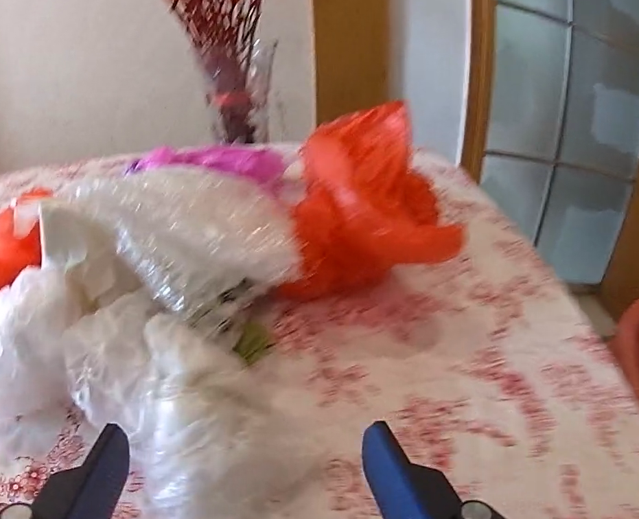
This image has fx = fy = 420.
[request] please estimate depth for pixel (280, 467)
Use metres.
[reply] 0.145 m.
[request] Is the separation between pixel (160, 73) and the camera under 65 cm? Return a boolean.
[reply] False
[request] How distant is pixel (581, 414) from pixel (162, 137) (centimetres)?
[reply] 97.9 cm.
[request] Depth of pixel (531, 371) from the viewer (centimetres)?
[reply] 21.5 cm.
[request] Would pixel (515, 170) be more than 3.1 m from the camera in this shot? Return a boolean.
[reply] False
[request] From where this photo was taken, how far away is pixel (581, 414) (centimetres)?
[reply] 18.9 cm.
